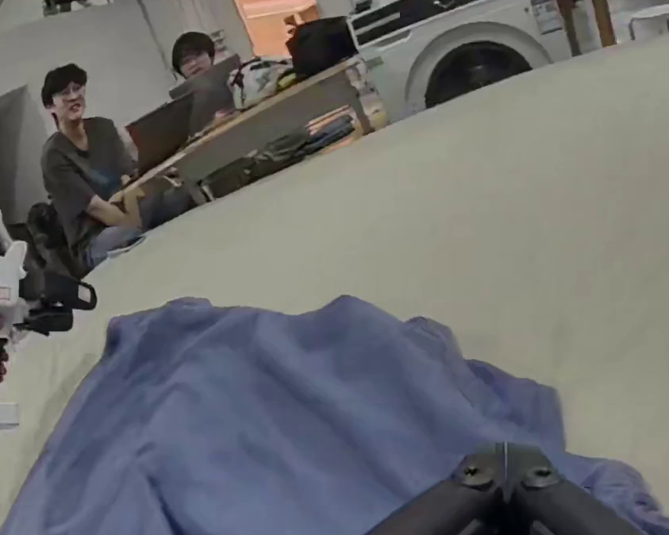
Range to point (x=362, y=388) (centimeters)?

approx. 25.0 cm

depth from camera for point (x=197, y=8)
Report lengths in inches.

approx. 225.8 in

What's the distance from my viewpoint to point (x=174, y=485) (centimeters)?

approx. 29.0 cm

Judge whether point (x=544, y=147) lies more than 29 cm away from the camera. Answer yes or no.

yes

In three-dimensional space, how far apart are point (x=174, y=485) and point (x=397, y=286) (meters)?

approx. 0.235 m

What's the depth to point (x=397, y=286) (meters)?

approx. 0.379 m

